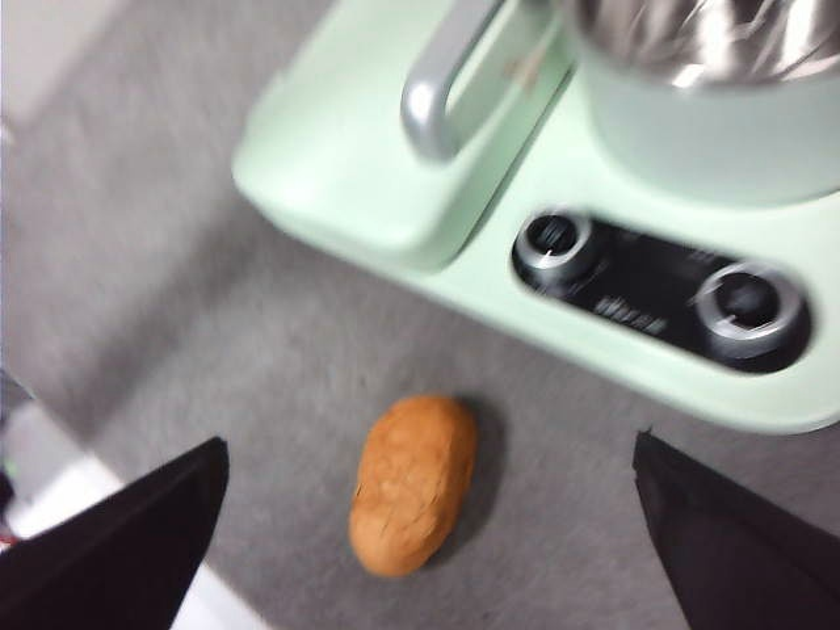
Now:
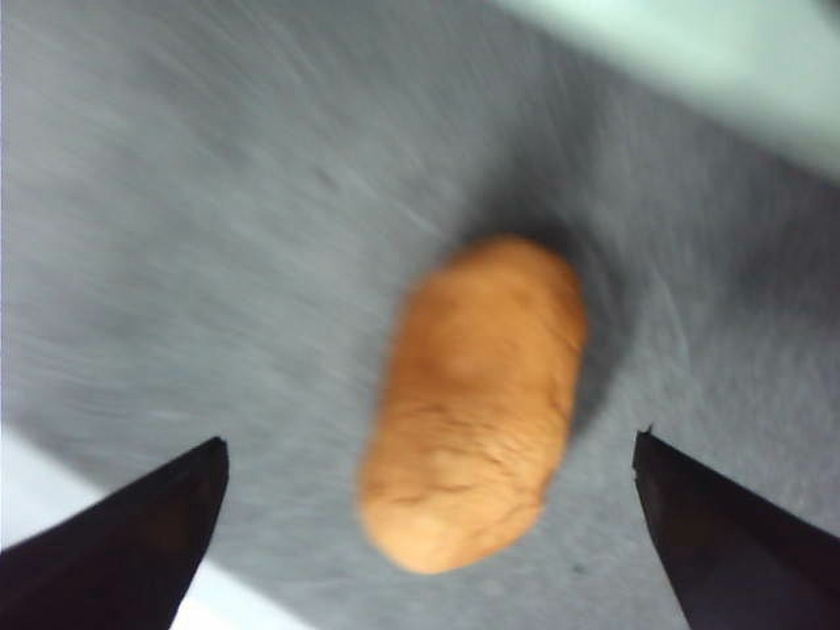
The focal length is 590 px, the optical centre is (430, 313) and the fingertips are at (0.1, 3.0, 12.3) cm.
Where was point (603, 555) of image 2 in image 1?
[500, 603]
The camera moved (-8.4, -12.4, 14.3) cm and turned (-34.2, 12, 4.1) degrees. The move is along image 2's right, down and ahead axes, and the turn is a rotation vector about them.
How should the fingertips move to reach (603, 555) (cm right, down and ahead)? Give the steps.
In image 1: (500, 603)
Lens distortion: small
Without the rotation = (500, 603) rotated by (34.2, -12, -4.1) degrees = (378, 228)
Disparity in y = 228 − 555 = -327 px
Pixels from centre = 228 − 313 = -85 px
Depth = (focal length × move down − pixels from centre × move ahead) / disparity = (590 × (-12.4) − (-85) × 14.3) / (-327) = (-7316 − (-1215.5)) / (-327) = -6100.5 / (-327) = 18.7 cm
Right of the camera = (x − centre x) × depth / focal length = (603 − 430) × 18.7 / 590 = 5.5 cm
Down from the camera = (y − centre y) × depth / focal length = (555 − 313) × 18.7 / 590 = 7.7 cm
From the fingertips = (right, down, depth) − fingertips = (5.5, 7.7, 18.7) − (0.1, 3.0, 12.3) = (5.4, 4.7, 6.4) cm
Would closing now pinch that exact spot? no
